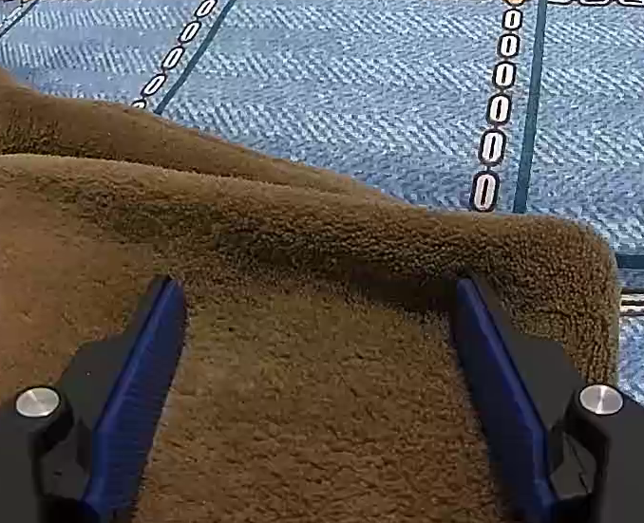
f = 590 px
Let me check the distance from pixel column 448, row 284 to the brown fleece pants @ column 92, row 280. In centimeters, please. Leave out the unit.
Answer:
8.4
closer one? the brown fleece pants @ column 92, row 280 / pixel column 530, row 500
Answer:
pixel column 530, row 500
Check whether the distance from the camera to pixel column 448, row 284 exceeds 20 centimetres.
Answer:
No
